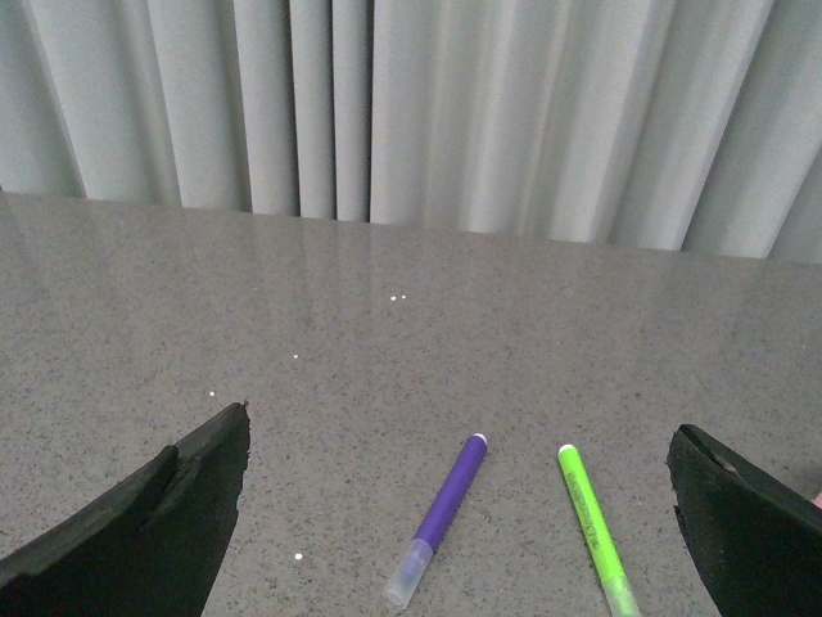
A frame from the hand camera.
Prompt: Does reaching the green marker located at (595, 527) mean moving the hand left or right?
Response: right

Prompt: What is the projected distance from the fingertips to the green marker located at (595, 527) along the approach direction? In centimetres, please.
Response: 13.2 centimetres

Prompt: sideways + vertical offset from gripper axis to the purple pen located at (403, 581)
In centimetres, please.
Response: 1.2 centimetres to the left, then 20.7 centimetres down

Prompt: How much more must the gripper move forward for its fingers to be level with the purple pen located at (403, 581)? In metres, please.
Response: 0.098 metres

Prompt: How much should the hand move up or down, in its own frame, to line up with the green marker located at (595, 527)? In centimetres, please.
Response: 20.4 centimetres down

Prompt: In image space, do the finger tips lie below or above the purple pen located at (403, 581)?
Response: above

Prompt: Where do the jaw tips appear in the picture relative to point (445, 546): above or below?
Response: above

